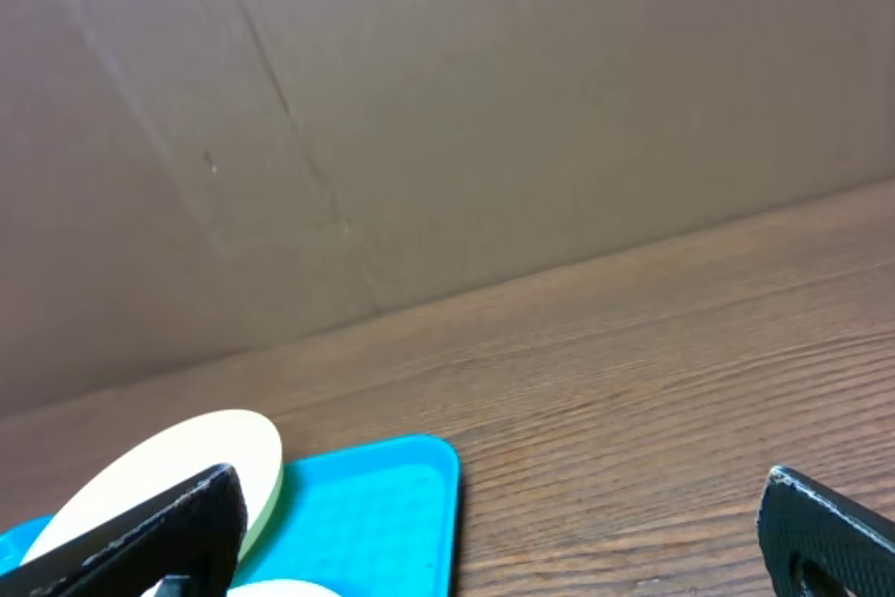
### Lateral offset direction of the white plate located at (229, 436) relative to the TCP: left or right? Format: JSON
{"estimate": "left"}

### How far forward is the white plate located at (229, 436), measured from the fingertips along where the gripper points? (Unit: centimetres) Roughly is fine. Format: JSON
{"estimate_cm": 27}

